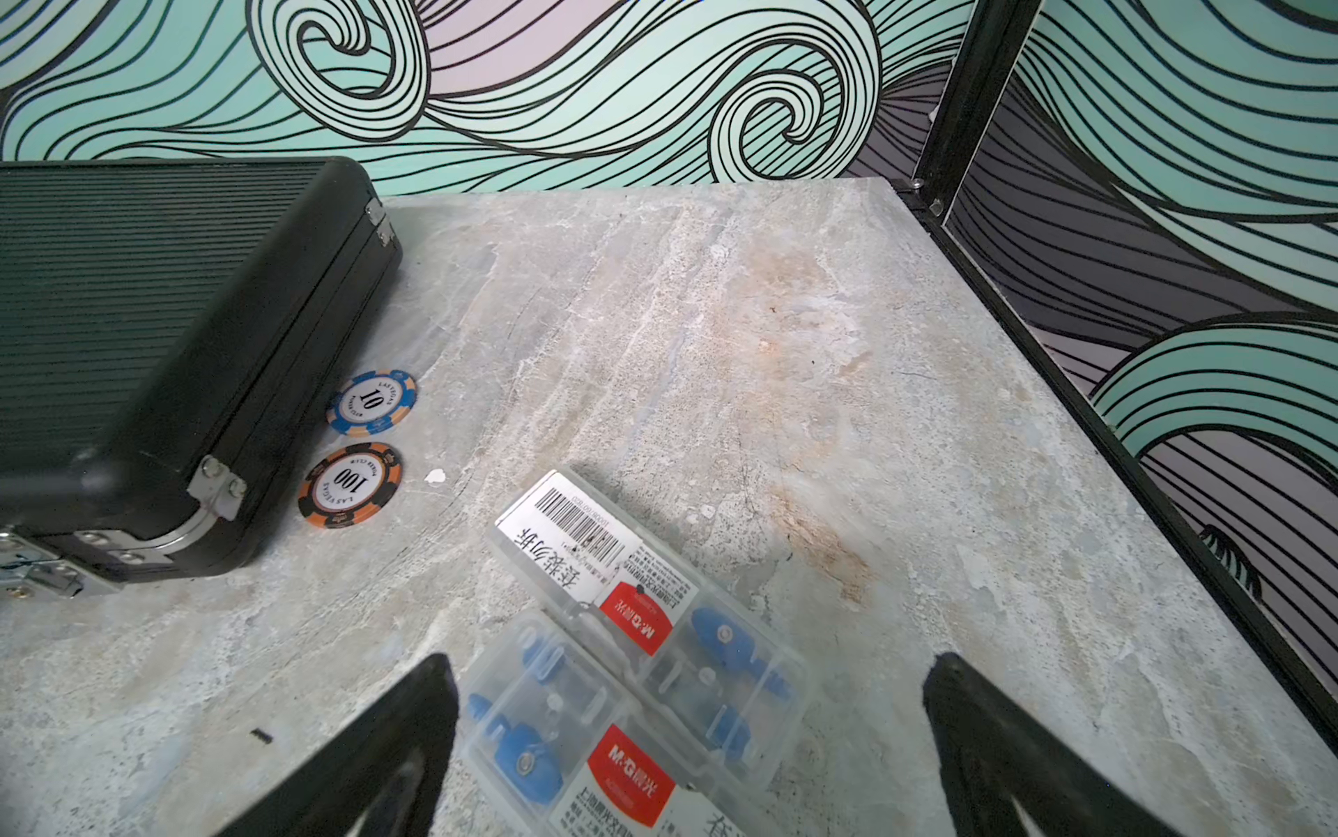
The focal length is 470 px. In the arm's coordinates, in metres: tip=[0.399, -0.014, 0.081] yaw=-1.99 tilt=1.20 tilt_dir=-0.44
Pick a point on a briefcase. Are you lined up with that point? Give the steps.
Briefcase: pixel (192, 283)
Where the gripper would land if it went straight down: (669, 745)
Offset right in the picture ≈ -0.211 m
Offset up in the picture ≈ 0.147 m
Picture right, in the arm's axes = (cos(yaw), sin(yaw)) = (cos(-1.99), sin(-1.99)) = (-0.407, -0.913)
Picture up, in the arm's axes = (-sin(yaw), cos(yaw)) = (0.913, -0.407)
Move = offset right × picture right + offset up × picture up = -0.211 × (-0.407, -0.913) + 0.147 × (0.913, -0.407) = (0.220, 0.133) m
Target = tip + move = (0.399, -0.014) + (0.220, 0.133) = (0.619, 0.119) m
Distance to move = √(0.220² + 0.133²) = 0.257 m
Lined up (within 0.02 m)? 0.257 ≥ 0.02, so no
